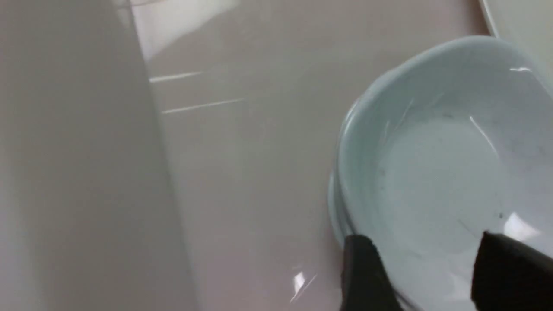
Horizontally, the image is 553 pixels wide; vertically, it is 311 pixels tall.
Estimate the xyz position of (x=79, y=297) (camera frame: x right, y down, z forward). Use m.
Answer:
(-0.098, 0.064, 0.188)

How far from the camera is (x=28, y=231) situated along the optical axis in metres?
0.186

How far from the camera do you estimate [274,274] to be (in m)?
0.200

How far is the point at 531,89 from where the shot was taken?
18.8 centimetres

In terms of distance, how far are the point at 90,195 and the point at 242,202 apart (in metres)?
0.073

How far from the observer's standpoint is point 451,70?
0.185m

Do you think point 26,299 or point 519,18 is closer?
point 26,299

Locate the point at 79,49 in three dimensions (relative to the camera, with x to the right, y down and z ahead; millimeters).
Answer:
(-102, -56, 196)

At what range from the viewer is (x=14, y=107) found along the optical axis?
0.620ft

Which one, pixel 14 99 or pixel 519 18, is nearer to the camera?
pixel 14 99

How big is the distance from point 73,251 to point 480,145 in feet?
0.683

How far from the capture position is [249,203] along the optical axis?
0.201 meters

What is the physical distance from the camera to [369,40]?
217 mm

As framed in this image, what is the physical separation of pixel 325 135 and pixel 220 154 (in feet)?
0.186

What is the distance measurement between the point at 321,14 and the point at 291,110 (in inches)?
2.20

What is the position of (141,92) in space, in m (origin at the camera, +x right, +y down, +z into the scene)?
(-0.072, -0.035, 0.198)

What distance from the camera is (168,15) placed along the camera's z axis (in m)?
0.203

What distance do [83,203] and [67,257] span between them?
2.7 cm

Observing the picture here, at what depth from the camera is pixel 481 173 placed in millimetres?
201

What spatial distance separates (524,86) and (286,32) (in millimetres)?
121
